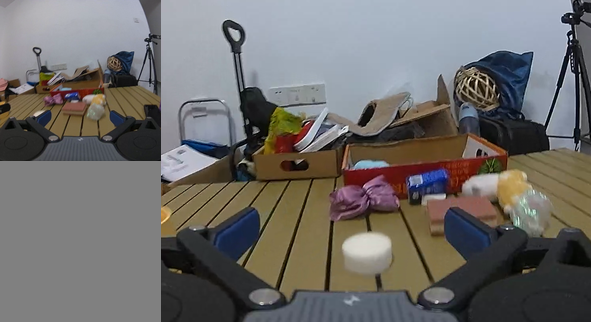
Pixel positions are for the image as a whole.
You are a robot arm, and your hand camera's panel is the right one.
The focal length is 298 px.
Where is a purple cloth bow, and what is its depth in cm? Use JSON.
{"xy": [364, 196], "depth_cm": 48.9}
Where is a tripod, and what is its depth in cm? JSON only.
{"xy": [577, 87], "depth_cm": 101.4}
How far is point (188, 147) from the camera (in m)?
1.120
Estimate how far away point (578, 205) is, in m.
0.400
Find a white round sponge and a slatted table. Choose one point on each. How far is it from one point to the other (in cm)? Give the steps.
White round sponge: pixel (367, 252), depth ~ 32.9 cm
Slatted table: pixel (291, 210), depth ~ 55.1 cm
Offset in the image plane ~ 13.6 cm
Depth offset = 55.1 - 32.9 = 22.2 cm
Total distance = sqrt(offset in the image plane**2 + depth offset**2) = sqrt(13.6**2 + 22.2**2) = 26.0 cm
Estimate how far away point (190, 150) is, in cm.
111.6
